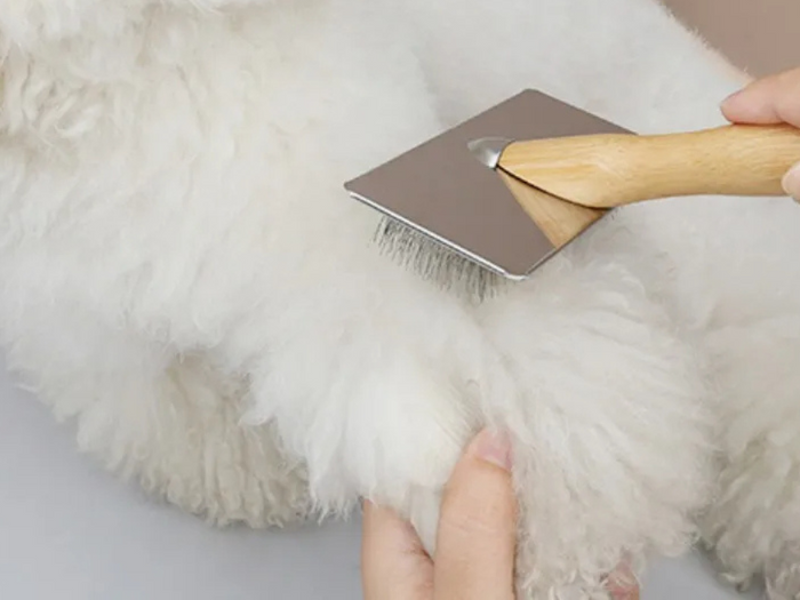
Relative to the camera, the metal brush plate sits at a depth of 57.0cm.
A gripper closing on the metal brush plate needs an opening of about 8.2cm.
